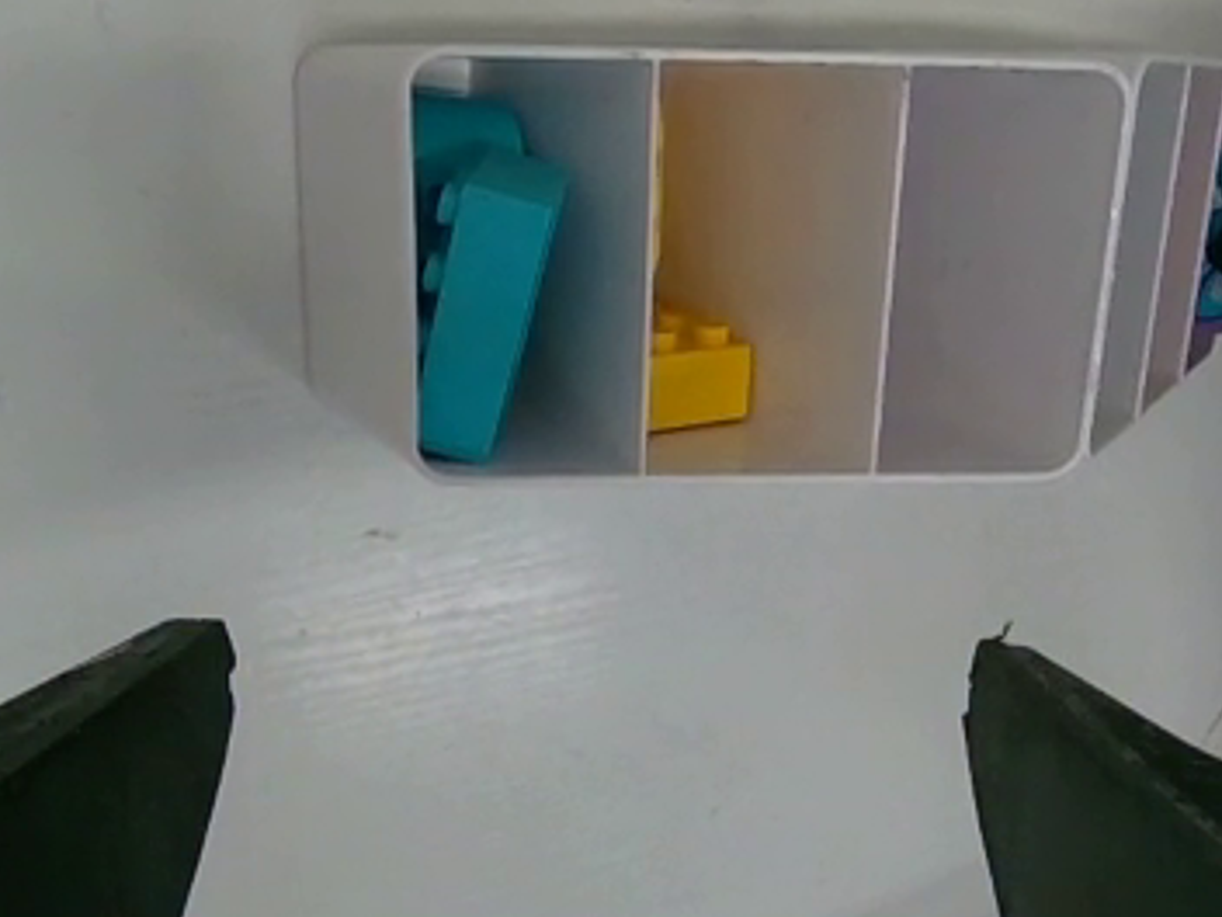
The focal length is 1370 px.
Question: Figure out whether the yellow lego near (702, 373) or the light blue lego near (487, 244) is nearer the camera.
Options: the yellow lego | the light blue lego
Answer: the light blue lego

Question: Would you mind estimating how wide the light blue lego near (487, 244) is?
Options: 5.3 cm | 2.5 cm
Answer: 2.5 cm

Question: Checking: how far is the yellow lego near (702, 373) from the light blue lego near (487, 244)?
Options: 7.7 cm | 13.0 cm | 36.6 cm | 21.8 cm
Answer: 7.7 cm

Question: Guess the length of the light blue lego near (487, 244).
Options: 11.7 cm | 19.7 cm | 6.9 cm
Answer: 6.9 cm

